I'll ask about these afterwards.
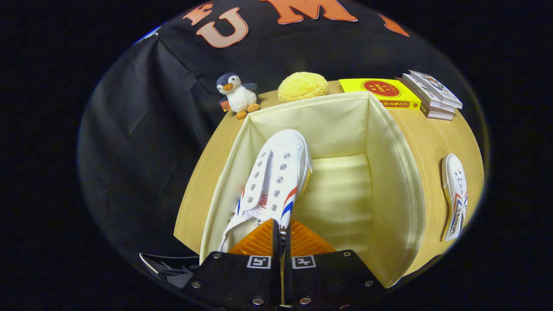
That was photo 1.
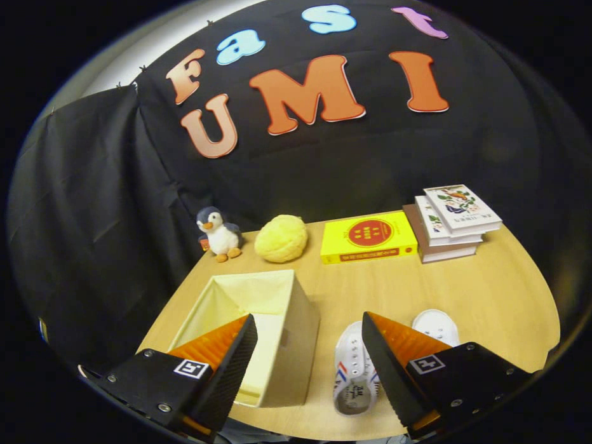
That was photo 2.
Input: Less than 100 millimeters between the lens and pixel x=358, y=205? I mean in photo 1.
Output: no
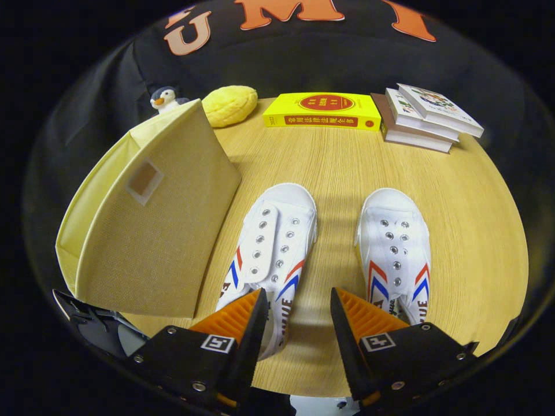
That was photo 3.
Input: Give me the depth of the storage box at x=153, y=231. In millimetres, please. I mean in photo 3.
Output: 149
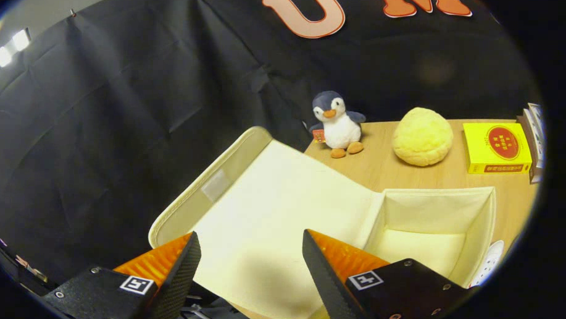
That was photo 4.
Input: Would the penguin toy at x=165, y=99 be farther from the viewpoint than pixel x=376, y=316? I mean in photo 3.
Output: yes
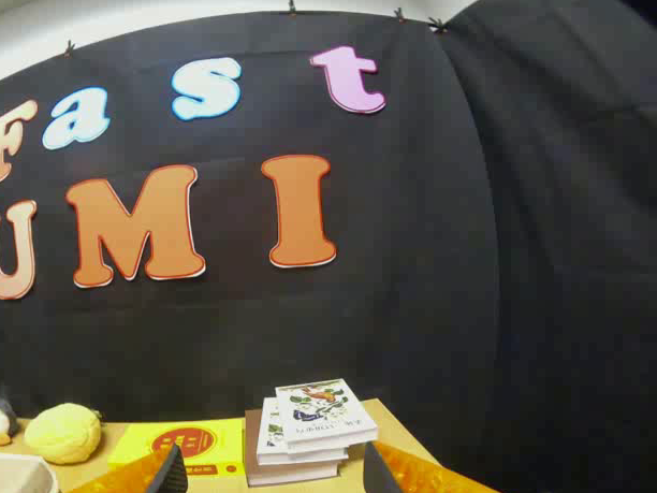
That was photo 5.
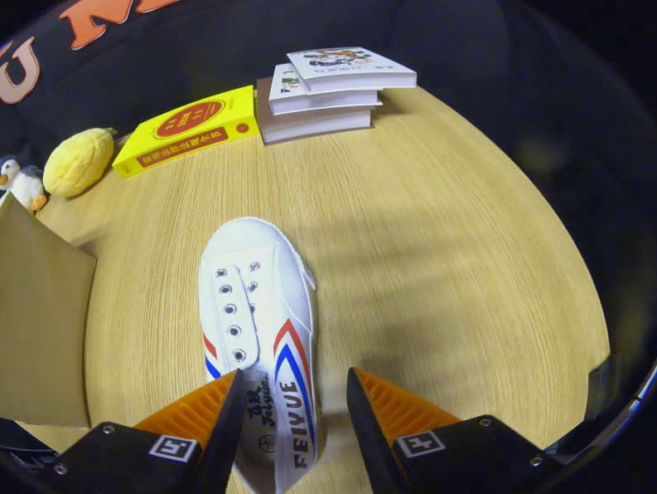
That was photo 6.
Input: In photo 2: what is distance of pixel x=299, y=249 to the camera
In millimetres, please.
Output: 601
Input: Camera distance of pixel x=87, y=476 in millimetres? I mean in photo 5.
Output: 369
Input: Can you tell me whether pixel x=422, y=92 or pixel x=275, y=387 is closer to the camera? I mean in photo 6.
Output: pixel x=275, y=387
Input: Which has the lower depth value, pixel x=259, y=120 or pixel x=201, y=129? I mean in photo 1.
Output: pixel x=259, y=120
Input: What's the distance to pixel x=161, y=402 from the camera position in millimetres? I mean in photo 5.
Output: 737
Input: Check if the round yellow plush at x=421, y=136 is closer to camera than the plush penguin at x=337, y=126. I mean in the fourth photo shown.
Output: yes
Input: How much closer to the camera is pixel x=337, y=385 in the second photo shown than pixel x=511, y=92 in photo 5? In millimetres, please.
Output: 612
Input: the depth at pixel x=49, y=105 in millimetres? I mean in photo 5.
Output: 735
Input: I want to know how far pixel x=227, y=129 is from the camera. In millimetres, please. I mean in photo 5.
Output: 816
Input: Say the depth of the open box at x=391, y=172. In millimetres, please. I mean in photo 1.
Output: 121
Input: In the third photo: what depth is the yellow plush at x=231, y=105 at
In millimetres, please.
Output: 394
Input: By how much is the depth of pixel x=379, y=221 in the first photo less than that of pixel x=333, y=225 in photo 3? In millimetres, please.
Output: 80
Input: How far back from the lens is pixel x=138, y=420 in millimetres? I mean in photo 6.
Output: 150
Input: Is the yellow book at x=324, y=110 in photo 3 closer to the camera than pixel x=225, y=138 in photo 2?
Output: yes
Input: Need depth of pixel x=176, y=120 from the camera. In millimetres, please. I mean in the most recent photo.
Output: 383
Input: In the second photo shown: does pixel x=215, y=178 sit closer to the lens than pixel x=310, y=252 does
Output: no
